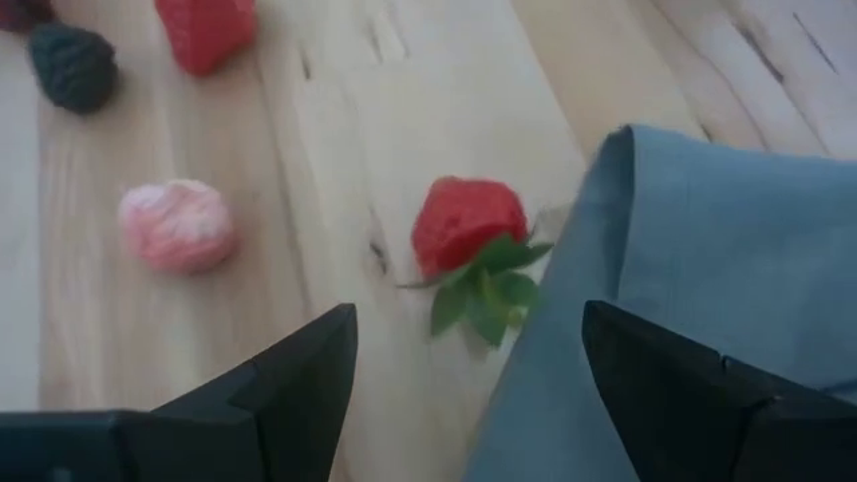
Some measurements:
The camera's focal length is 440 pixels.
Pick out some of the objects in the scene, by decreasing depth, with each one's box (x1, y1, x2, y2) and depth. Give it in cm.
red strawberry: [155, 0, 257, 76], 14.2 cm
dark green ball: [29, 23, 118, 114], 13.9 cm
blue cloth: [465, 126, 857, 482], 11.8 cm
pink ball: [119, 179, 238, 273], 11.5 cm
red strawberry: [411, 177, 528, 278], 11.2 cm

